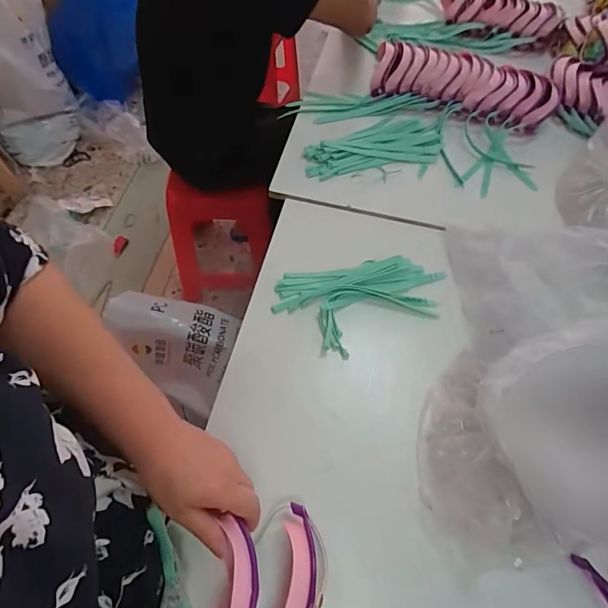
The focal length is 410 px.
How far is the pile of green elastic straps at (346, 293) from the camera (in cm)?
60.6
